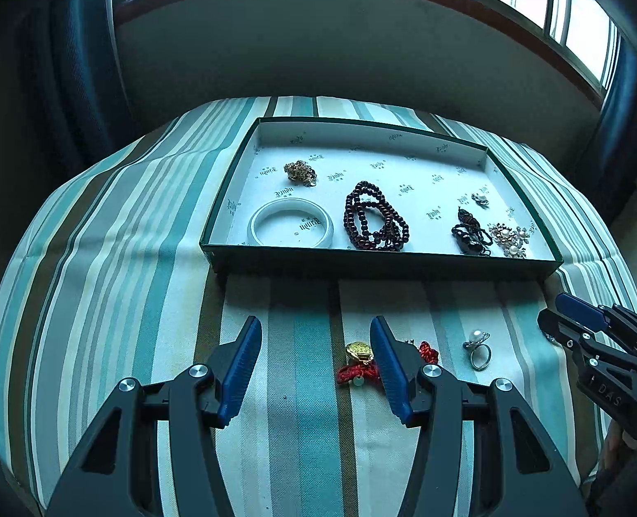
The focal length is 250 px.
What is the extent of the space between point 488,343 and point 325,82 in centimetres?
75.1

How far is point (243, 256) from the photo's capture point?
16.0 centimetres

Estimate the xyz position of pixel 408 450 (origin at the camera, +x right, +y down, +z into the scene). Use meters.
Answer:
(0.054, 0.115, 0.112)

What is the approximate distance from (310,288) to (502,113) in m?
0.986

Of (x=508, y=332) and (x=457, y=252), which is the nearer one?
(x=508, y=332)

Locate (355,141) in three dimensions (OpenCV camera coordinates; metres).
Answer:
(0.047, -0.150, 0.297)

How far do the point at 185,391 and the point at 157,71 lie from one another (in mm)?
889

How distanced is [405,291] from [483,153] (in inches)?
10.88

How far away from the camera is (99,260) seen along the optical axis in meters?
0.178

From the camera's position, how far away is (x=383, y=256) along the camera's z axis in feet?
0.517

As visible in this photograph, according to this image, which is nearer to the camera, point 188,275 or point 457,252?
point 188,275

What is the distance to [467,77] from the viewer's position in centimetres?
55.0

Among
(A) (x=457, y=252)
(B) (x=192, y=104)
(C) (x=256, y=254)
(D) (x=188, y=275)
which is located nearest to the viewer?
(C) (x=256, y=254)

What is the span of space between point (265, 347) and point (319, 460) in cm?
7.9

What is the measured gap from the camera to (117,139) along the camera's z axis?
51.6 cm

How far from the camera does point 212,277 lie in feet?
0.587

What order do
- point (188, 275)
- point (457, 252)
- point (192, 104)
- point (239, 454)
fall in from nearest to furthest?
point (239, 454)
point (188, 275)
point (457, 252)
point (192, 104)

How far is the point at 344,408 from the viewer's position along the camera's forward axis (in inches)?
5.08

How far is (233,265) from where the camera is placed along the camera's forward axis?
0.171 meters

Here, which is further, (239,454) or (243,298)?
(243,298)

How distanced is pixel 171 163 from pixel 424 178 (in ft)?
1.037

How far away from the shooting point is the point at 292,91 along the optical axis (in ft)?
2.079

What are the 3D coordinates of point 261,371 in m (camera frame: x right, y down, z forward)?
(-0.035, 0.069, 0.141)
